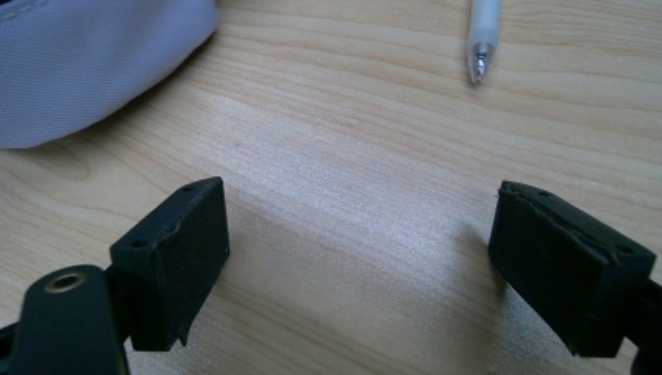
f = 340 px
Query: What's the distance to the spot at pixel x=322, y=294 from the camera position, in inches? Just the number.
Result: 3.8
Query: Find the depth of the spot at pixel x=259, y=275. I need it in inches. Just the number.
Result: 3.9
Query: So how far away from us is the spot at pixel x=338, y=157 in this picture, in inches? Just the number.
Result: 4.6
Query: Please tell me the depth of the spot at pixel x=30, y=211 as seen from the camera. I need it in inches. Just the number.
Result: 4.2
